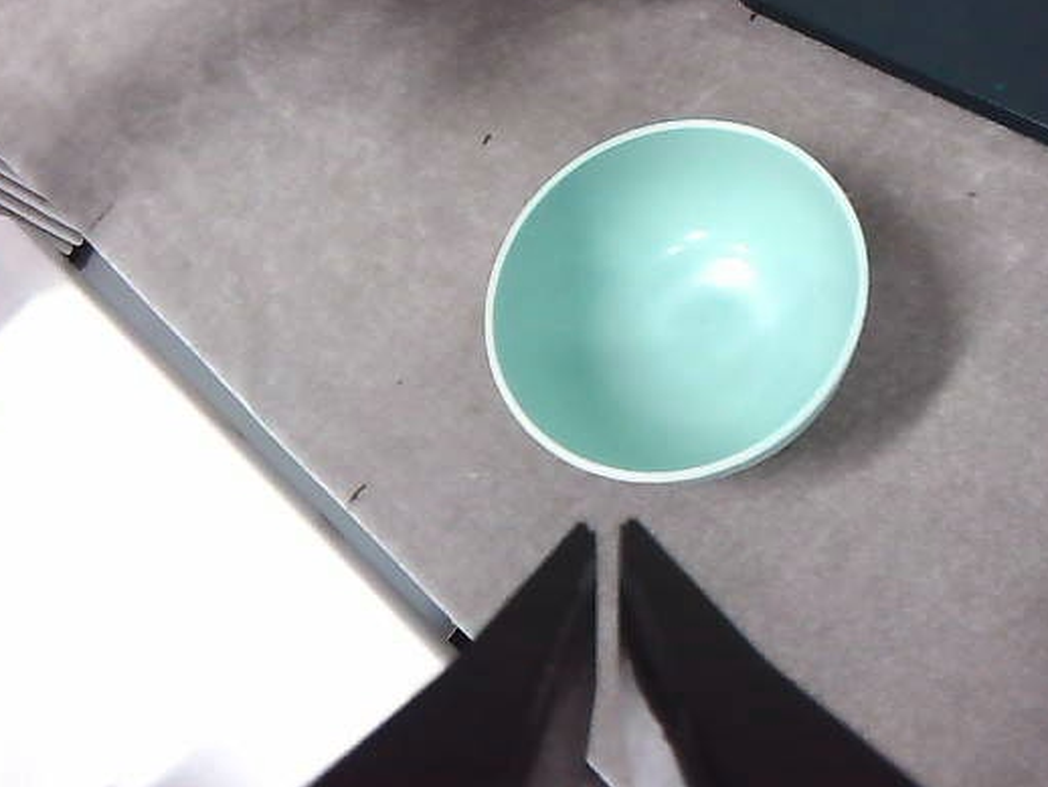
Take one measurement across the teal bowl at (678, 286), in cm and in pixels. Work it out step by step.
True size ≈ 12.2 cm
Edge pixels: (488, 301), (864, 301)
Apparent size = 864 − 488 = 376 px
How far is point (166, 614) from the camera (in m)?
0.357
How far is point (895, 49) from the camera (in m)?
0.338
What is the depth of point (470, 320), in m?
0.363
